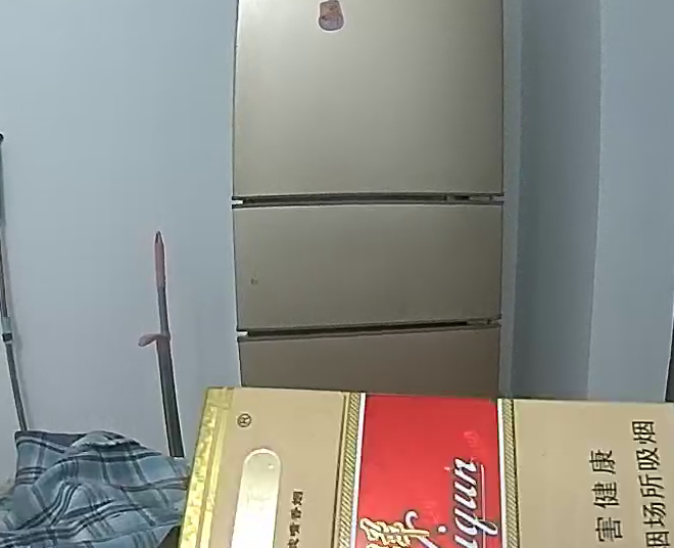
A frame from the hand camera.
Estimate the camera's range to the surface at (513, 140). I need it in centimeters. 173.5 centimeters
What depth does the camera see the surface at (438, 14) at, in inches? 45.4 inches
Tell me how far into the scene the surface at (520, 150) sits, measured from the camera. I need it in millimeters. 1727 millimeters
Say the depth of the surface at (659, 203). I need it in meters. 1.328 meters
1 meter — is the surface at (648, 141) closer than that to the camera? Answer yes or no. no
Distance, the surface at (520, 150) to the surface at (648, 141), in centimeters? 46.2 centimeters
